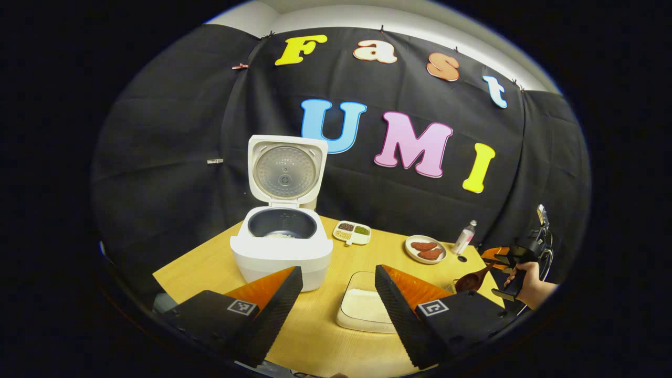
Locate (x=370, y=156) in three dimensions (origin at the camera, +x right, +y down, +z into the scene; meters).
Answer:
(0.163, -0.192, 0.776)

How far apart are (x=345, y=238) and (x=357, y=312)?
37.7cm

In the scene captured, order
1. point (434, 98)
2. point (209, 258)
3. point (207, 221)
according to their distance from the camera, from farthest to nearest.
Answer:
point (207, 221) > point (434, 98) > point (209, 258)

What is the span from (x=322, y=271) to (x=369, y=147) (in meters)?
0.646

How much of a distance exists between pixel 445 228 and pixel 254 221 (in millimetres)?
924

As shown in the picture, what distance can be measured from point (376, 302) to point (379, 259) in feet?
0.764

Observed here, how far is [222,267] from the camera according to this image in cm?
36.6

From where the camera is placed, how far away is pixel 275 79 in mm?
727

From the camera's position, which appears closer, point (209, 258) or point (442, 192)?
point (209, 258)

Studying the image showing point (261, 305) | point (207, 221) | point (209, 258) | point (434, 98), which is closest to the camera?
point (261, 305)

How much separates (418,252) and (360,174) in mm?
489

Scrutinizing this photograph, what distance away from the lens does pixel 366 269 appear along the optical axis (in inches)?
19.73

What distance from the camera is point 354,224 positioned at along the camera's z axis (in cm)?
78.2

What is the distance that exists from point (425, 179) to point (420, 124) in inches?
12.14

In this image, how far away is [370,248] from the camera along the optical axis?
62.5cm

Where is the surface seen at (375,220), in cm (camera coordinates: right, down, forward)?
(20.2, 16.7, 84.9)

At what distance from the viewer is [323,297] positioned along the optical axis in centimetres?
36.3

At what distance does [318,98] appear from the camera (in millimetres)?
740

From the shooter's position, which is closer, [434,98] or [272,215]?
[272,215]

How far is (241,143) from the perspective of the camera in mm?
838

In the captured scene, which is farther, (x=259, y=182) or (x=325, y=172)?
(x=325, y=172)

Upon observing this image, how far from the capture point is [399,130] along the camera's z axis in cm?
70.9

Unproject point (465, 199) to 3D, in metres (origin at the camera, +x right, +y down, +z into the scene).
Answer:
(0.697, 0.045, 0.716)
